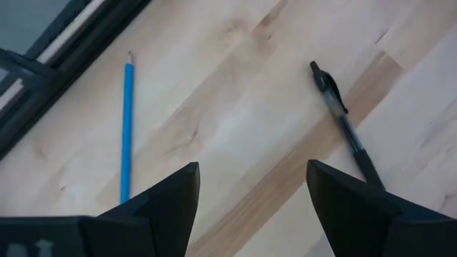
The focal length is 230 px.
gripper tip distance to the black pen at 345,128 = 5.3 inches
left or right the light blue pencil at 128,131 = left
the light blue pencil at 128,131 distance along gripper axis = 4.2 inches
